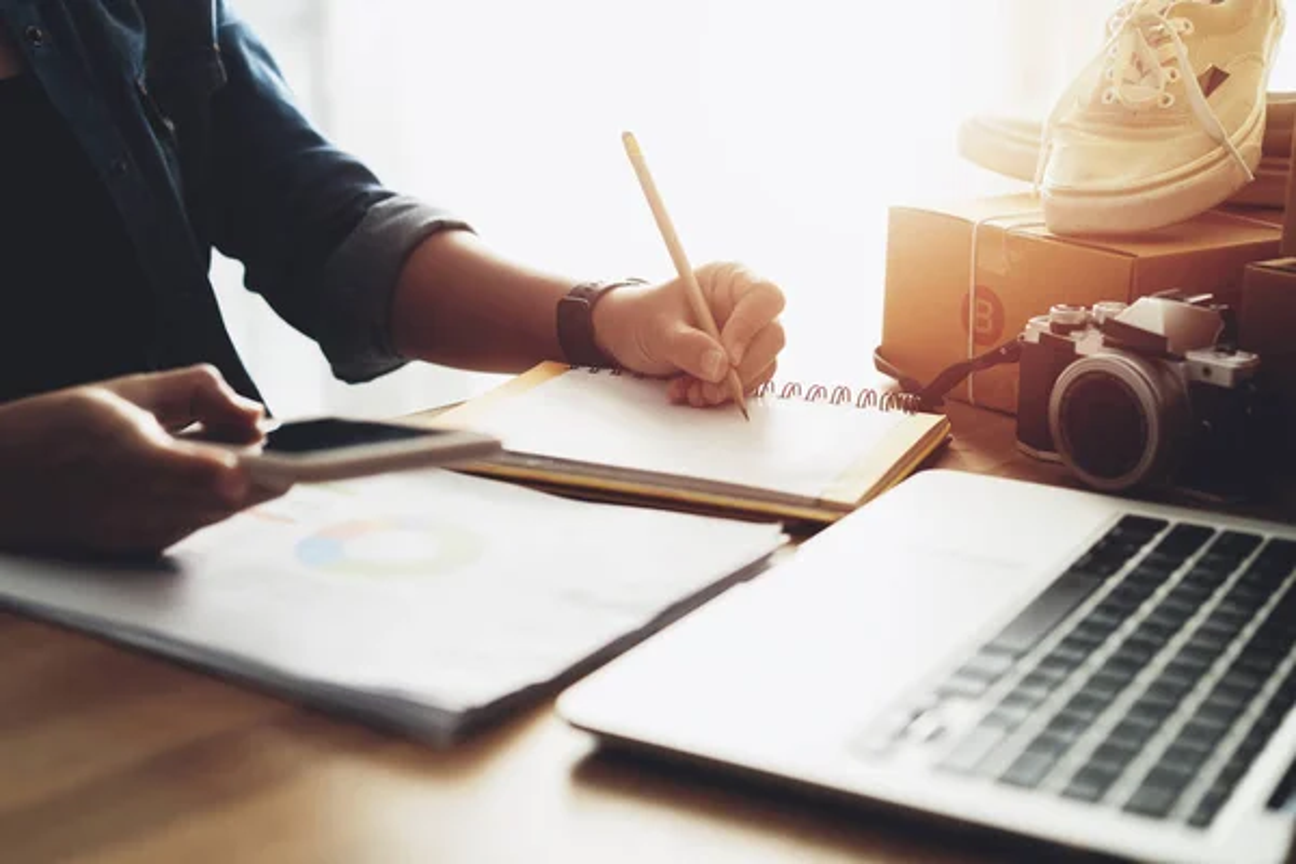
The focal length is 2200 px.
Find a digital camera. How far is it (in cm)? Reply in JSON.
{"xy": [1141, 396], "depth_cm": 104.3}
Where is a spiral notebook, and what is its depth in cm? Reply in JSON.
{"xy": [700, 446], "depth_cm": 109.2}
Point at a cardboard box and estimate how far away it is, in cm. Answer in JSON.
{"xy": [1033, 277], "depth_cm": 122.1}
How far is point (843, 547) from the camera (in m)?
0.95
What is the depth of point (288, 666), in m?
0.85
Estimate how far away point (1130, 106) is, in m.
1.23
